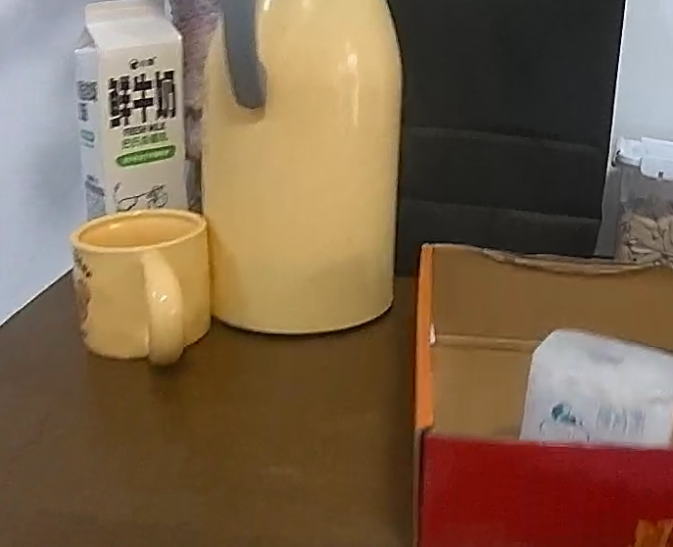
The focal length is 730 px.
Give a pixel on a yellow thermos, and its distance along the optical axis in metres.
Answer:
(304,168), 0.472 metres

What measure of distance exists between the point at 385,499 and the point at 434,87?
14.54 inches

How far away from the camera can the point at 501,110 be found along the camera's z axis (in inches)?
22.85

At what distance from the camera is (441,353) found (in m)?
0.478

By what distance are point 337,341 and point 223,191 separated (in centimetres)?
12.8

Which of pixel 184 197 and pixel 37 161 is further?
pixel 37 161

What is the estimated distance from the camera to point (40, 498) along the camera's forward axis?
0.336 meters

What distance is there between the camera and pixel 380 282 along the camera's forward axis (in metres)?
0.526

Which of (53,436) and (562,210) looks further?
(562,210)

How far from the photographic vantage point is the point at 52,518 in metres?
0.322

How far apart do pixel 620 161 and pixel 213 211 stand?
0.323 metres

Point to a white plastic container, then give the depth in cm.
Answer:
[602, 388], 27.5 cm

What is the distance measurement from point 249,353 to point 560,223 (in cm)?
28.4

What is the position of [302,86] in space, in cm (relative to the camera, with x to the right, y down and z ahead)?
(-2.4, -11.8, 45.5)

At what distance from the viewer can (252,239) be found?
0.491 m

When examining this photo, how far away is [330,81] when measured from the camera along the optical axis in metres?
0.459

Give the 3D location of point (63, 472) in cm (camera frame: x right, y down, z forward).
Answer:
(-14.7, 9.8, 35.7)

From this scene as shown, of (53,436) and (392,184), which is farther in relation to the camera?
(392,184)

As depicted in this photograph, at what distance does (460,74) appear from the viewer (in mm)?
581
